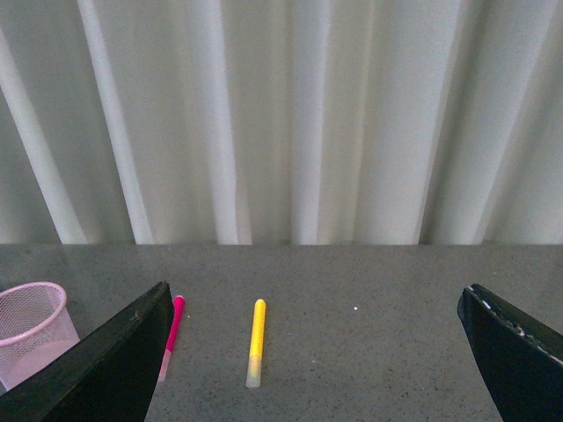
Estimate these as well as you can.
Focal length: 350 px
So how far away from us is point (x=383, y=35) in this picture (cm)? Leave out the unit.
50
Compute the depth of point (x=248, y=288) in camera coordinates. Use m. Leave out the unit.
0.55
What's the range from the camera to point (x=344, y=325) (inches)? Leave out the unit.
19
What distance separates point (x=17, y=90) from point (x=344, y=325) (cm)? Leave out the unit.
57
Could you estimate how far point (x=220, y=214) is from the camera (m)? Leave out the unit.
0.64
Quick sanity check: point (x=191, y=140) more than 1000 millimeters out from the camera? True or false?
false
